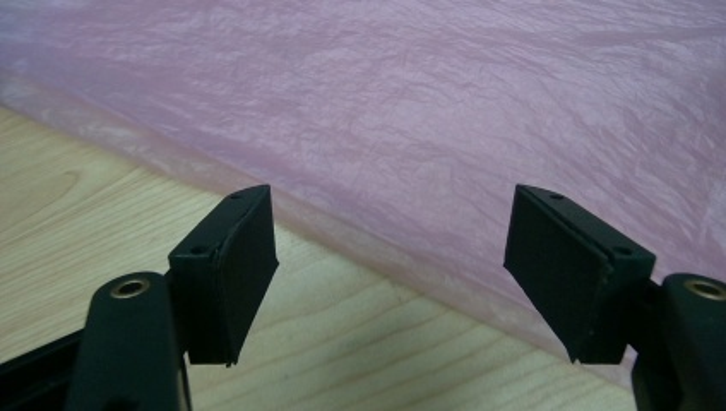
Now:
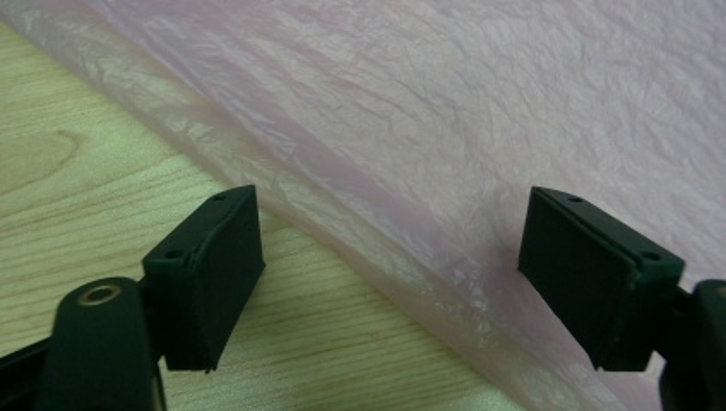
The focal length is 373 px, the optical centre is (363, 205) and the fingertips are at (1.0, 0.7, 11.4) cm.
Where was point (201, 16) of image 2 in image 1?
[137, 89]
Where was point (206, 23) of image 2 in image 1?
[141, 91]
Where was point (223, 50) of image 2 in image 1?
[152, 102]
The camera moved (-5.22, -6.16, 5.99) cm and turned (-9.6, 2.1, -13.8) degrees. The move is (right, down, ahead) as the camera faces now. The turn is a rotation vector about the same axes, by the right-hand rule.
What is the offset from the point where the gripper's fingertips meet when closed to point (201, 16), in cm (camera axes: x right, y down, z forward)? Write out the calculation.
In image 1: (137, 89)
Lens distortion: small
Without the rotation = (137, 89) rotated by (9.6, -2.1, 13.8) degrees = (144, -47)
Parallax in y = -47 - 16 = -63 px
Pixels from centre = -47 - 205 = -252 px
Depth = (focal length * move down - pixels from centre * move ahead) / parallax = (373 * (-6.16) - (-252) * 5.99) / (-63) = (-2297.68 - (-1509.48)) / (-63) = -788.2 / (-63) = 12.5 cm
Right of the camera = (x - centre x) * depth / focal length = (201 - 363) * 12.5 / 373 = -5.4 cm
Down from the camera = (y - centre y) * depth / focal length = (16 - 205) * 12.5 / 373 = -6.3 cm
From the fingertips = (right, down, depth) - fingertips = (-5.4, -6.3, 12.5) - (1.0, 0.7, 11.4) = (-6.4, -7.0, 1.1) cm
Between the fingers? no
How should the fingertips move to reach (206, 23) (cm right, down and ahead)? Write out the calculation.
In image 1: (141, 91)
Lens distortion: small
Without the rotation = (141, 91) rotated by (9.6, -2.1, 13.8) degrees = (148, -44)
Parallax in y = -44 - 23 = -67 px
Pixels from centre = -44 - 205 = -249 px
Depth = (focal length * move down - pixels from centre * move ahead) / parallax = (373 * (-6.16) - (-249) * 5.99) / (-67) = (-2297.68 - (-1491.51)) / (-67) = -806.17 / (-67) = 12.0 cm
Right of the camera = (x - centre x) * depth / focal length = (206 - 363) * 12.0 / 373 = -5.1 cm
Down from the camera = (y - centre y) * depth / focal length = (23 - 205) * 12.0 / 373 = -5.9 cm
From the fingertips = (right, down, depth) - fingertips = (-5.1, -5.9, 12.0) - (1.0, 0.7, 11.4) = (-6.1, -6.6, 0.6) cm
Between the fingers? no
